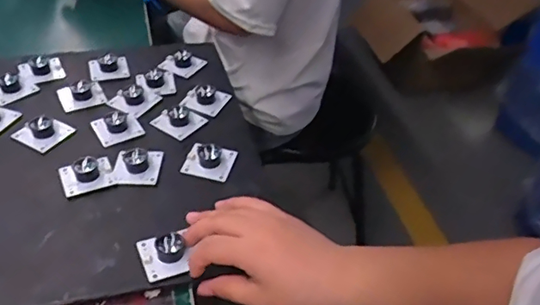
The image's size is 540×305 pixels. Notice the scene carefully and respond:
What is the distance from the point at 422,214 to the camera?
148.9 cm

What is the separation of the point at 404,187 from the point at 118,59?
1023 mm

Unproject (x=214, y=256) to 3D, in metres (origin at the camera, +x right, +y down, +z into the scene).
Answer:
(-0.040, 0.075, 0.366)

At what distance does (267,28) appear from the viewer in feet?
2.441

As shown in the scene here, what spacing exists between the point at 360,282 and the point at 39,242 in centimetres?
25.6

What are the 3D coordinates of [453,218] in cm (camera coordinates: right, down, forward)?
(53.8, 19.3, 148.3)

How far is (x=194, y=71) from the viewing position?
62.2 centimetres

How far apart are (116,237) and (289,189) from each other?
3.295 ft

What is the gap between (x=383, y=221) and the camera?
1.462 meters

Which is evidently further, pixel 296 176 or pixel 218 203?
pixel 296 176

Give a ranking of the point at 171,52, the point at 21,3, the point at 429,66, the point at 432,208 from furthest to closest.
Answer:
the point at 429,66
the point at 432,208
the point at 21,3
the point at 171,52

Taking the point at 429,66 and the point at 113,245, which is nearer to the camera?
the point at 113,245

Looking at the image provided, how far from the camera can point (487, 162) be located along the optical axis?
1345mm

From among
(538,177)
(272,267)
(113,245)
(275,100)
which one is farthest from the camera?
(538,177)

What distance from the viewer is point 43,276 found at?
385 millimetres

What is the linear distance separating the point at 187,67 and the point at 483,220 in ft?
3.717

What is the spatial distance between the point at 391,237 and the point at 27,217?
48.20 inches

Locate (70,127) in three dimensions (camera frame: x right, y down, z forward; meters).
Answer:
(-0.202, -0.026, 0.515)

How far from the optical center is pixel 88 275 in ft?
1.274

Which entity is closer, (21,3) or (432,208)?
(21,3)

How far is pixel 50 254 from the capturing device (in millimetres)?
401

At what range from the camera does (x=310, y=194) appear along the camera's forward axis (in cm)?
141.9

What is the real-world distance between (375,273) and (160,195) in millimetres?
201
